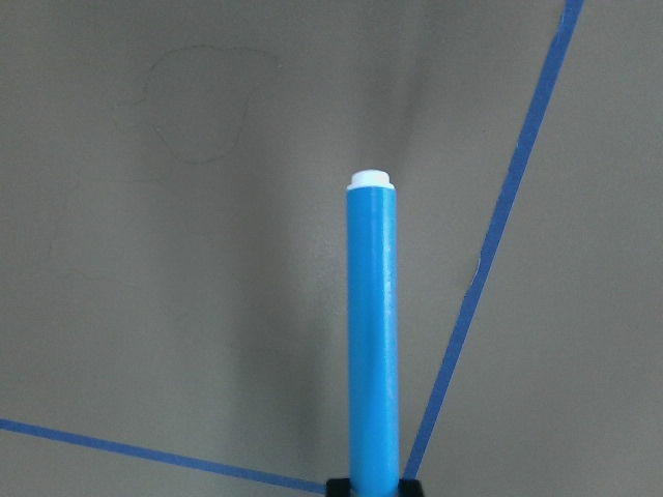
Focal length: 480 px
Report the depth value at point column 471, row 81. Roughly 28.0 centimetres from the viewpoint.
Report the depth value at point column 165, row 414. Roughly 36.6 centimetres from the viewpoint.
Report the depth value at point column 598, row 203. Roughly 30.1 centimetres from the viewpoint.
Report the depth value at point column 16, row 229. Roughly 32.0 centimetres from the viewpoint.
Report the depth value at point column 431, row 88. Roughly 28.2 centimetres from the viewpoint.
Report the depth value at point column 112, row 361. Roughly 35.2 centimetres from the viewpoint.
